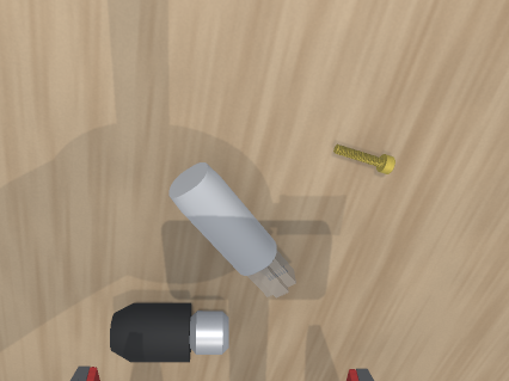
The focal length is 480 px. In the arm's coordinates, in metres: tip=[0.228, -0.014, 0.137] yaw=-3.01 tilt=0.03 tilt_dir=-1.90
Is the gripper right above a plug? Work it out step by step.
Plug: pixel (232, 228)
Going straight down, the gripper lands at: (222, 252)
Error right in the picture ≈ 0.003 m
Error up in the picture ≈ 0.011 m
Picture right, in the arm's axes = (cos(yaw), sin(yaw)) = (cos(-3.01), sin(-3.01)) = (-0.991, -0.131)
Picture up, in the arm's axes = (-sin(yaw), cos(yaw)) = (0.131, -0.991)
Move = error right × picture right + error up × picture up = 0.003 × (-0.991, -0.131) + 0.011 × (0.131, -0.991) = (-0.002, -0.011) m
Goal = tip + move = (0.228, -0.014) + (-0.002, -0.011) = (0.226, -0.025) m
Distance to move = √((-0.002)² + (-0.011)²) = 0.011 m
Lined up (within 0.02 m)? 0.011 < 0.02, so yes
